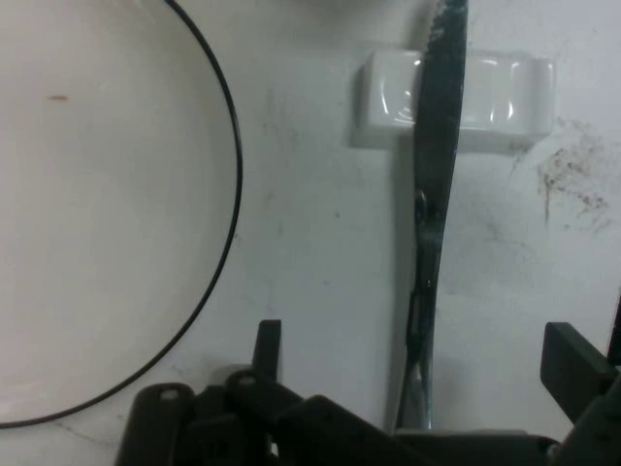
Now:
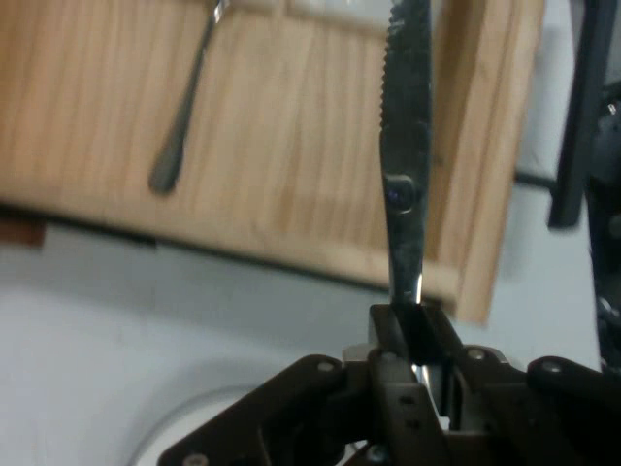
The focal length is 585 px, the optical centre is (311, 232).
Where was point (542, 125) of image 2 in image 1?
out of view
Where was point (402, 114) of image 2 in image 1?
moved
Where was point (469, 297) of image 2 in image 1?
out of view
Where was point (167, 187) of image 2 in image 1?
out of view
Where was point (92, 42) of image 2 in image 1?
out of view
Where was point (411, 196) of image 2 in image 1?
moved
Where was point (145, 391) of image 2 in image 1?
out of view
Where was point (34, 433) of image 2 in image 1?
out of view
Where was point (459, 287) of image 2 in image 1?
out of view
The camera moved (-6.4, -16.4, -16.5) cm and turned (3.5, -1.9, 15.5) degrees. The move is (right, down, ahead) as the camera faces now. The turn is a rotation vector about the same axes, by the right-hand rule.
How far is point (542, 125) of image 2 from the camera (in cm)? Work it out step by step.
In image 1: out of view, so can't triangulate
Estimated depth ≈ 42.2 cm
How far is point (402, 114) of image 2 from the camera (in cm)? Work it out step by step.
In image 1: it moved, so can't triangulate
Estimated depth ≈ 17.1 cm
